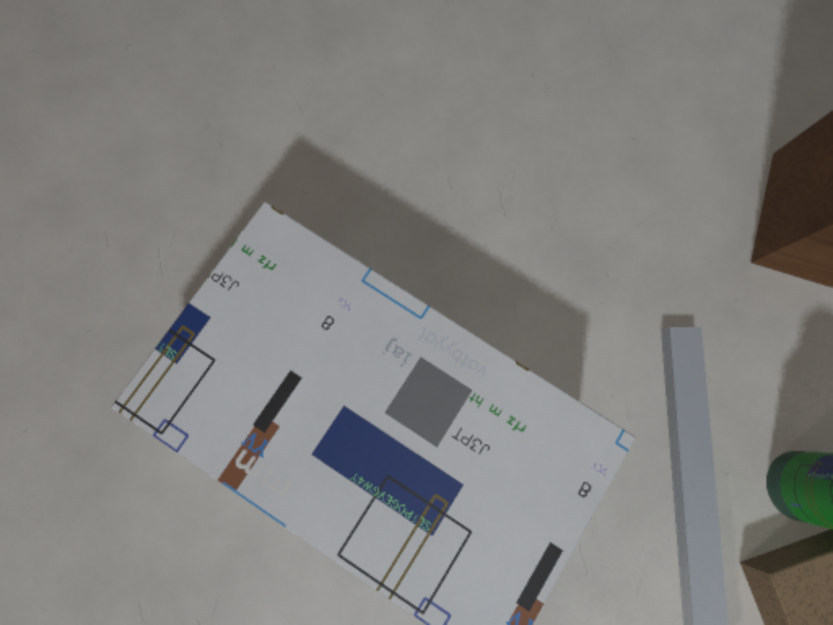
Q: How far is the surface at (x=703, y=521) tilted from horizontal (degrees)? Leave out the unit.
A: 0
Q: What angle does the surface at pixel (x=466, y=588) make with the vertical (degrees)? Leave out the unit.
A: 90
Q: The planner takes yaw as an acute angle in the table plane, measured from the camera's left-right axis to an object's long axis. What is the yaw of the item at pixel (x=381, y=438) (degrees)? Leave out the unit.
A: 33
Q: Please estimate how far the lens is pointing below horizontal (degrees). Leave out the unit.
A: 79
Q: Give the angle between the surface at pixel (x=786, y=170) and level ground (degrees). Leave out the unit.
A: 90
